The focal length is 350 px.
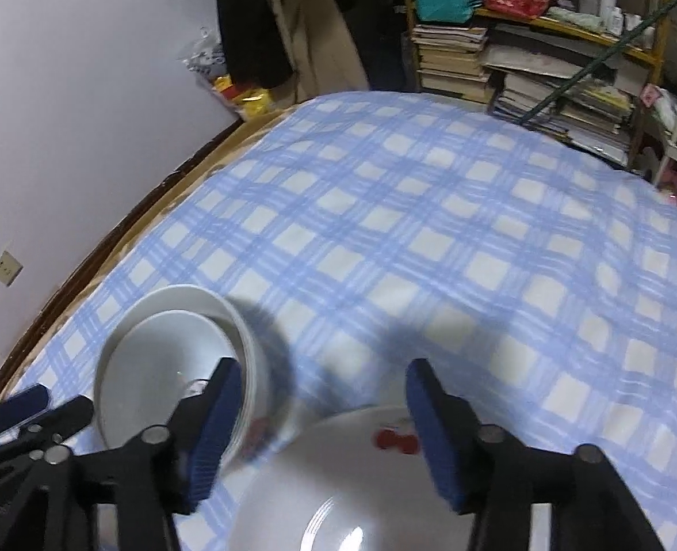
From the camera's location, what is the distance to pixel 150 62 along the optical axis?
826 millimetres

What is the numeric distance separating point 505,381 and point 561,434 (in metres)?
0.056

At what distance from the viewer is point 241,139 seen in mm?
516

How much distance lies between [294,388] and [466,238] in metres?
0.180

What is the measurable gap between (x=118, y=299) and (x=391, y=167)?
325 mm

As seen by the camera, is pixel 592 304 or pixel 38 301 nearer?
pixel 592 304

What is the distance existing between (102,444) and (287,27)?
3.362ft

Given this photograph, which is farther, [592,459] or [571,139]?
[571,139]

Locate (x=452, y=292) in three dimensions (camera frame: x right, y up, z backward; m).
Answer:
(0.084, -0.013, -0.253)

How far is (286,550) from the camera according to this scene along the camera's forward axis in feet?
0.555

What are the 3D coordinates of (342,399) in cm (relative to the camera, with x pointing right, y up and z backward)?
(0.3, -8.2, -22.7)

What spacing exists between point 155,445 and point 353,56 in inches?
41.22

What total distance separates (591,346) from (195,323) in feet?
0.906

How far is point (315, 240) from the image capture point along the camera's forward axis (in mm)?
303

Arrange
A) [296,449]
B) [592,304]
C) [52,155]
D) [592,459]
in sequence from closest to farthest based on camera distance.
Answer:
[592,459] → [296,449] → [592,304] → [52,155]

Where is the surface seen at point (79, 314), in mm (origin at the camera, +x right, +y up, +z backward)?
(-301, -46, -332)

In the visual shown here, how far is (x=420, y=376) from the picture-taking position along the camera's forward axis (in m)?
0.102

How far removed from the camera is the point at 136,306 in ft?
0.746

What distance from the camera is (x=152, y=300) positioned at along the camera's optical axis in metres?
0.231

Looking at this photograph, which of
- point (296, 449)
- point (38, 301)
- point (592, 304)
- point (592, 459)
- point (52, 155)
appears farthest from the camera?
point (38, 301)

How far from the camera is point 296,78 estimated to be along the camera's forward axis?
3.118 feet

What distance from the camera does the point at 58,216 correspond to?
0.820 metres

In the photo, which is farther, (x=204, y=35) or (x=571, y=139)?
(x=204, y=35)
